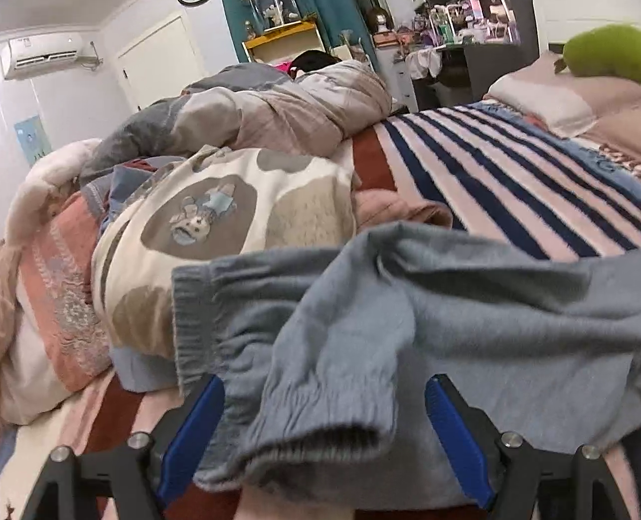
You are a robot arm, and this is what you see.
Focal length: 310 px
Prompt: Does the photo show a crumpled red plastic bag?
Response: No.

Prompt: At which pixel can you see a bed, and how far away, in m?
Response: (502,184), 0.417 m

